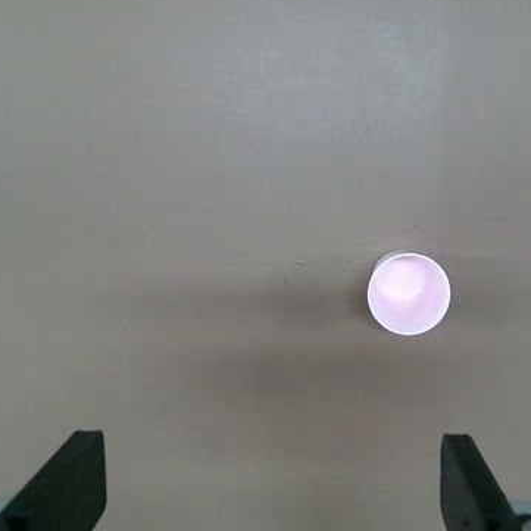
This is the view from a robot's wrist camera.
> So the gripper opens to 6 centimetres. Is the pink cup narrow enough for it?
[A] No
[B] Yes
[A]
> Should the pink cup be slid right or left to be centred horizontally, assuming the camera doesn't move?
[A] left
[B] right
[A]
